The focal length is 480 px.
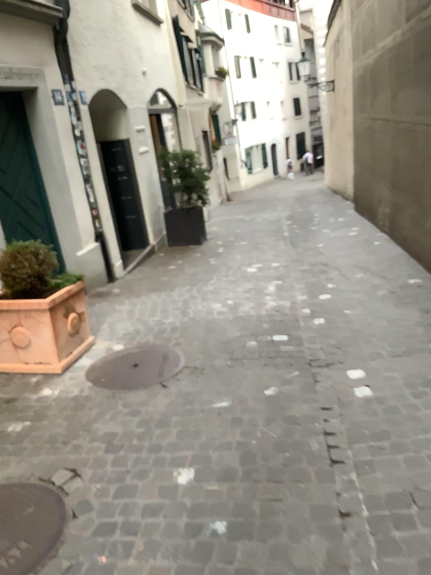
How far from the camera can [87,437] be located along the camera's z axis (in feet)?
8.64

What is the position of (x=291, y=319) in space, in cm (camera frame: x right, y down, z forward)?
(64, 28, 410)

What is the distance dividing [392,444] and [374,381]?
0.61 metres

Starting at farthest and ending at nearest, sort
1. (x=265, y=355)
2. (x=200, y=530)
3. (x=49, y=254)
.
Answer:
(x=49, y=254), (x=265, y=355), (x=200, y=530)

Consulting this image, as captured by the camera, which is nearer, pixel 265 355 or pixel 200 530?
pixel 200 530

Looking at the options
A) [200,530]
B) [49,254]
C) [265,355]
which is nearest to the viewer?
[200,530]

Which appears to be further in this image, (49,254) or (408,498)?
(49,254)

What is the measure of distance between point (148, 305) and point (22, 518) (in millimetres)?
2877

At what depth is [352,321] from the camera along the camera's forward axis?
3.84 m

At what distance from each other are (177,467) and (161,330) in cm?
197

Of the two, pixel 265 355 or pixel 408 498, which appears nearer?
pixel 408 498

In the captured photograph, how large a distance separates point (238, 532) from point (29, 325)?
224 centimetres

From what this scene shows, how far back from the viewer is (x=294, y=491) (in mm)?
2061

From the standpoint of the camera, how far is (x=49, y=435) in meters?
2.70

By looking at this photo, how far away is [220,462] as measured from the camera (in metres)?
2.29

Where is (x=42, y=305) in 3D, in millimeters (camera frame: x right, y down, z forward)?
(-1223, 138, 3408)

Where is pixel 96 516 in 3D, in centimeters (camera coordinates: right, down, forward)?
(-51, 98, 206)

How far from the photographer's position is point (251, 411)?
2.71m

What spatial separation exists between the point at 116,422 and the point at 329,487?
126 centimetres

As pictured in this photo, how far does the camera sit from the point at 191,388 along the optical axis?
3.07 metres

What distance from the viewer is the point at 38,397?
3160 mm

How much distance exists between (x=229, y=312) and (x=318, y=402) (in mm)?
1835

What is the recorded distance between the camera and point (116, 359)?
362 centimetres
